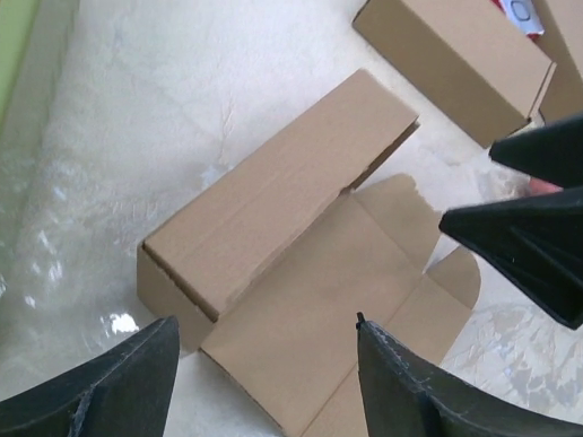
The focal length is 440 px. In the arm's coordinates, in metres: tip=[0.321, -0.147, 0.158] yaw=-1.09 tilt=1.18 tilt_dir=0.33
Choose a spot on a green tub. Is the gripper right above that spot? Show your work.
Green tub: at (8, 98)
Going straight down, the gripper lands at: (193, 359)
Error right in the image: about -0.081 m
Error up in the image: about 0.054 m
Image right, in the arm's axes = (cos(yaw), sin(yaw)) = (cos(-1.09), sin(-1.09)) = (0.462, -0.887)
Image up, in the arm's axes = (-sin(yaw), cos(yaw)) = (0.887, 0.462)
Move = error right * image right + error up * image up = -0.081 * (0.462, -0.887) + 0.054 * (0.887, 0.462) = (0.010, 0.097) m
New position = tip + move = (0.321, -0.147) + (0.010, 0.097) = (0.331, -0.050) m
Distance to move = sqrt(0.010^2 + 0.097^2) = 0.098 m
Lined up (within 0.02 m)? 0.098 >= 0.02, so no
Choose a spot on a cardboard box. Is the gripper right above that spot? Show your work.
Cardboard box: at (437, 29)
Going straight down, the gripper lands at: (193, 359)
Error right in the image: about 0.180 m
Error up in the image: about 0.276 m
Image right, in the arm's axes = (cos(yaw), sin(yaw)) = (cos(-1.09), sin(-1.09)) = (0.462, -0.887)
Image up, in the arm's axes = (-sin(yaw), cos(yaw)) = (0.887, 0.462)
Move = error right * image right + error up * image up = 0.180 * (0.462, -0.887) + 0.276 * (0.887, 0.462) = (0.328, -0.032) m
New position = tip + move = (0.321, -0.147) + (0.328, -0.032) = (0.649, -0.179) m
Distance to move = sqrt(0.328^2 + (-0.032)^2) = 0.330 m
Lined up (within 0.02 m)? 0.330 >= 0.02, so no
